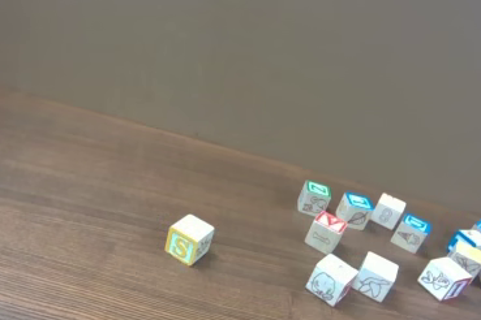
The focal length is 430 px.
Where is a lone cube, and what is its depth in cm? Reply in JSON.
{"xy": [190, 240], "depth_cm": 36.8}
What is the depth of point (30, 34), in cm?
58.0
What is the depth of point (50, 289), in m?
0.318
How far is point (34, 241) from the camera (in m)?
0.359
